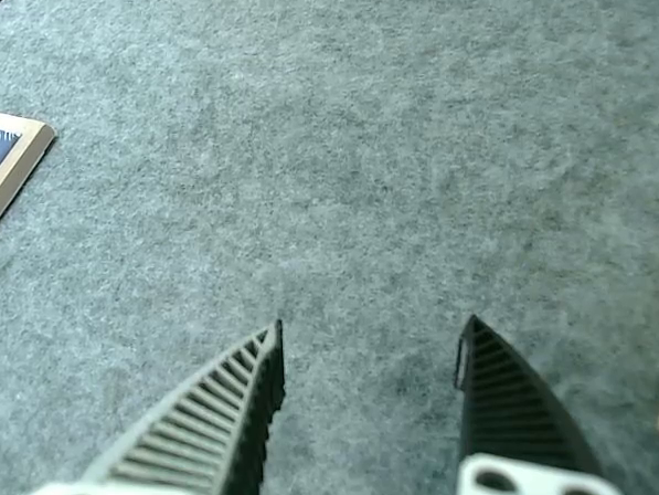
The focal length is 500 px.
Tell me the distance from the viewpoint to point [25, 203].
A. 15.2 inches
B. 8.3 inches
B. 8.3 inches
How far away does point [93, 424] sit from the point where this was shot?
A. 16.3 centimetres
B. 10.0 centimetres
A. 16.3 centimetres
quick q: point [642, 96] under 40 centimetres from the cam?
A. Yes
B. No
A. Yes
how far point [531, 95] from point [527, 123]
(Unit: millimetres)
12 millimetres
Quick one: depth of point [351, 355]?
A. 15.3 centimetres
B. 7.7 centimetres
A. 15.3 centimetres
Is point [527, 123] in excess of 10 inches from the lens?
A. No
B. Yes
A. No
